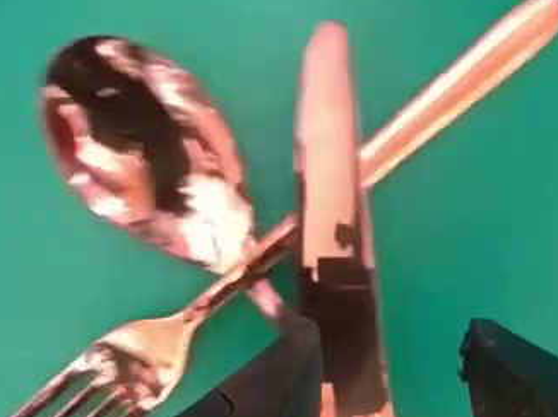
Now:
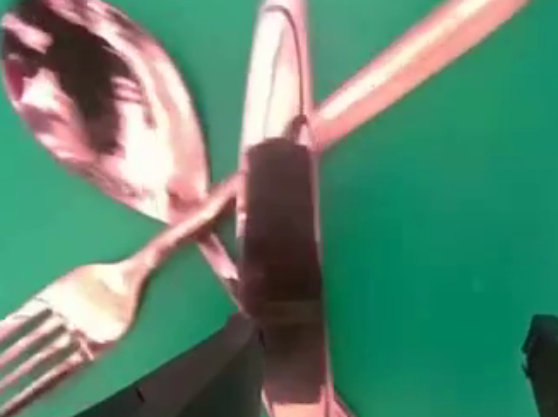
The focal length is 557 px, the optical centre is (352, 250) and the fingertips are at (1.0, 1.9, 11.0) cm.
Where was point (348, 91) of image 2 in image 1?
[391, 128]
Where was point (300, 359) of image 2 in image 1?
[364, 384]
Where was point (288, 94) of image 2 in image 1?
[336, 133]
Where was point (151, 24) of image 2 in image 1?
[196, 72]
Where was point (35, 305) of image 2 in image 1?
[82, 363]
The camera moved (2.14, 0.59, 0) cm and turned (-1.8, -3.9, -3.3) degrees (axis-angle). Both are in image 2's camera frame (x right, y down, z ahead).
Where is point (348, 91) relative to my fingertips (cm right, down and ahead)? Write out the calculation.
Match in image 1: (391, 128)
Lens distortion: small
Without the rotation = (391, 128) rotated by (1.8, 3.9, 3.3) degrees = (437, 112)
Disparity in x = 437 - 348 = 89 px
Pixels from centre = 437 - 352 = 85 px
Depth = (focal length × move right - pixels from centre × move ahead) / disparity = (557 × 2.14 - 85 × 0) / 89 = (1191.98 - 0) / 89 = 1191.98 / 89 = 13.4 cm
Right of the camera = (x - centre x) × depth / focal length = (348 - 352) × 13.4 / 557 = -0.1 cm
Down from the camera = (y - centre y) × depth / focal length = (91 - 250) × 13.4 / 557 = -3.8 cm
From the fingertips = (right, down, depth) - fingertips = (-0.1, -3.8, 13.4) - (1.0, 1.9, 11.0) = (-1.1, -5.7, 2.4) cm
Would closing now pinch that exact spot? no
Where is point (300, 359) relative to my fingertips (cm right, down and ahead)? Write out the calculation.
Match in image 1: (364, 384)
Lens distortion: small
Without the rotation = (364, 384) rotated by (1.8, 3.9, 3.3) degrees = (395, 368)
Disparity in x = 395 - 300 = 95 px
Pixels from centre = 395 - 352 = 43 px
Depth = (focal length × move right - pixels from centre × move ahead) / disparity = (557 × 2.14 - 43 × 0) / 95 = (1191.98 - 0) / 95 = 1191.98 / 95 = 12.5 cm
Right of the camera = (x - centre x) × depth / focal length = (300 - 352) × 12.5 / 557 = -1.2 cm
Down from the camera = (y - centre y) × depth / focal length = (359 - 250) × 12.5 / 557 = 2.4 cm
From the fingertips = (right, down, depth) - fingertips = (-1.2, 2.4, 12.5) - (1.0, 1.9, 11.0) = (-2.2, 0.5, 1.5) cm
Would closing now pinch that exact spot? maybe
